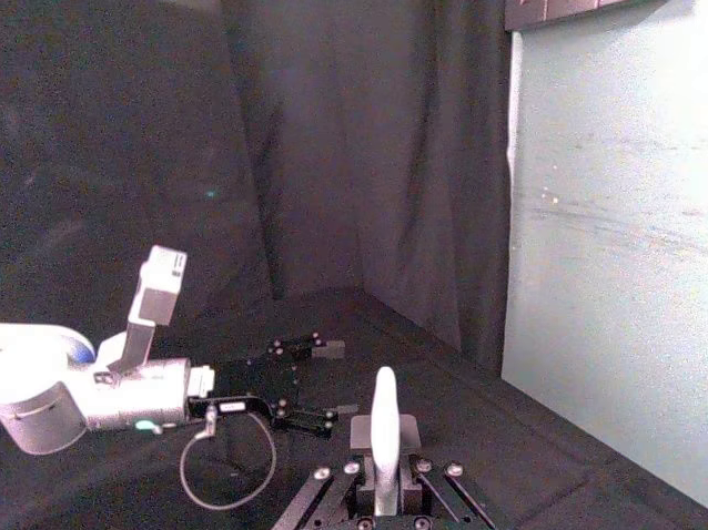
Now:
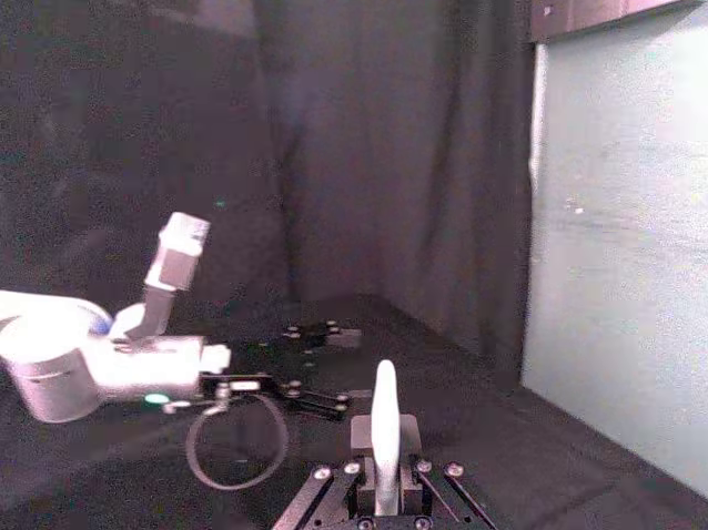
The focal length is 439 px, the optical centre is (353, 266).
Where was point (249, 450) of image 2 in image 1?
[239, 463]
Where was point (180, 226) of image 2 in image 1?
[160, 263]
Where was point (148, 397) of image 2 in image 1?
[135, 424]
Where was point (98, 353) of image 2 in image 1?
[81, 384]
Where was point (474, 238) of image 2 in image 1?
[453, 228]
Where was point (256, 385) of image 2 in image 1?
[244, 405]
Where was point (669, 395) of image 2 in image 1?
[642, 377]
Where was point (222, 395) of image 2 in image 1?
[210, 419]
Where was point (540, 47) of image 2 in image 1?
[516, 35]
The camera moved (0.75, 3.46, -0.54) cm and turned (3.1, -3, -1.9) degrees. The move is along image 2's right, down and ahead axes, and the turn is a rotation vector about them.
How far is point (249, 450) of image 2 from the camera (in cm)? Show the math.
In image 1: (239, 463)
Lens distortion: small
With the camera's turn undone = (239, 463) rotated by (-3.1, 3, 1.9) degrees = (254, 486)
Shift in y = 486 - 450 = 36 px
Pixels from centre = 486 - 266 = 220 px
Depth = (focal length · move down - pixels from centre · move ahead) / shift = (439 · 3.46 - 220 · (-0.54)) / 36 = (1518.94 - (-118.8)) / 36 = 1637.74 / 36 = 45.5 cm
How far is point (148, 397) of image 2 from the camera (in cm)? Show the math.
In image 1: (135, 424)
Lens distortion: small
With the camera's turn undone = (135, 424) rotated by (-3.1, 3, 1.9) degrees = (153, 440)
Shift in y = 440 - 397 = 43 px
Pixels from centre = 440 - 266 = 174 px
Depth = (focal length · move down - pixels from centre · move ahead) / shift = (439 · 3.46 - 174 · (-0.54)) / 43 = (1518.94 - (-93.96)) / 43 = 1612.9 / 43 = 37.5 cm
